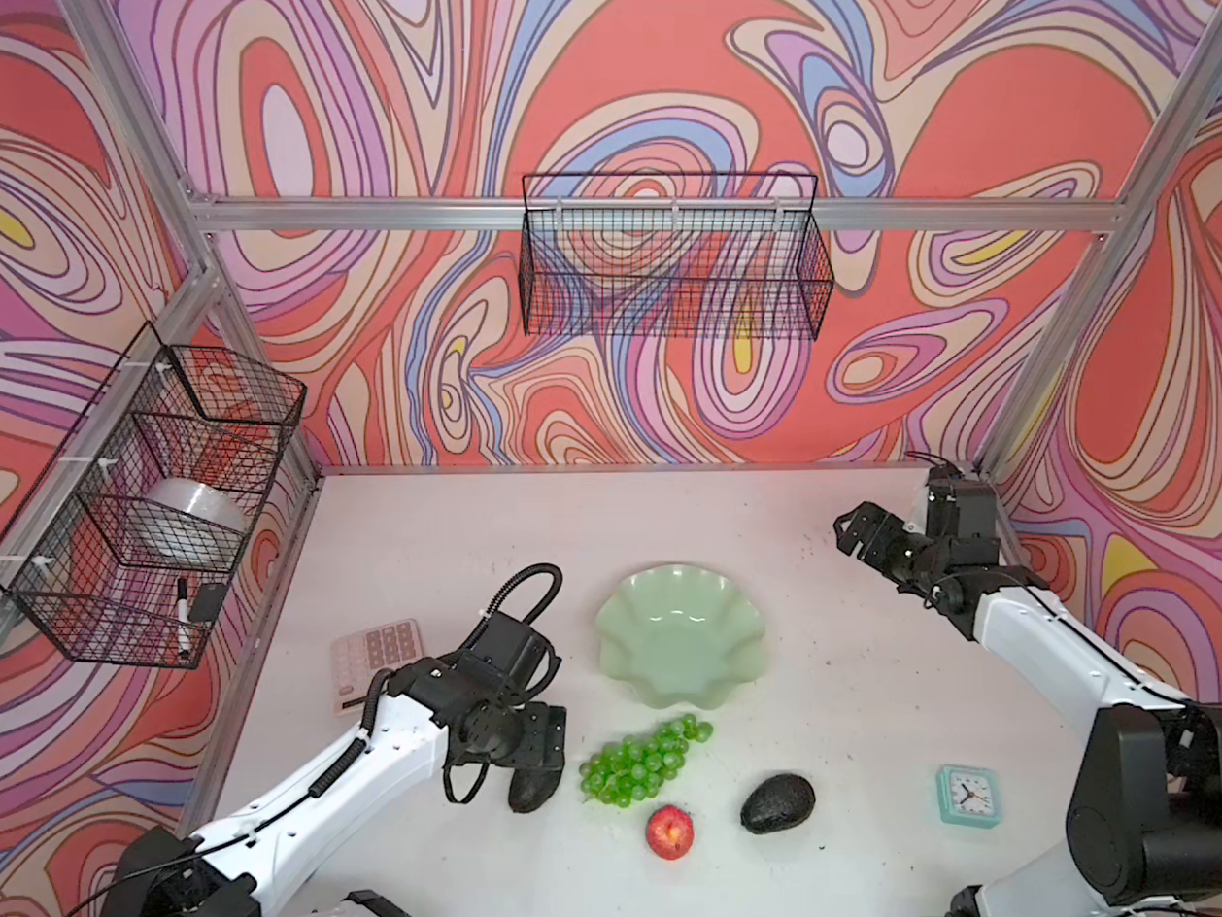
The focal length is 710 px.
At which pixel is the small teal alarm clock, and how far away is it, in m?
(968, 795), 0.858 m
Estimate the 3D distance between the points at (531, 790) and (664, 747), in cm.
16.7
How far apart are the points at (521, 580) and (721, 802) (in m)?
0.408
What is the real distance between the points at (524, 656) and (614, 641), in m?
0.310
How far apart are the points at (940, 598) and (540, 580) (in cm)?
38.7
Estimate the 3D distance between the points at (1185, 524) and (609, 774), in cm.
74.5
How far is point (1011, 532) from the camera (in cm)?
121.9
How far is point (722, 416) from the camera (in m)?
1.211
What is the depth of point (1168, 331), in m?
0.870
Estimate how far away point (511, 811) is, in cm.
83.8
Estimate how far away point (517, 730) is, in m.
0.723
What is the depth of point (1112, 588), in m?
0.974
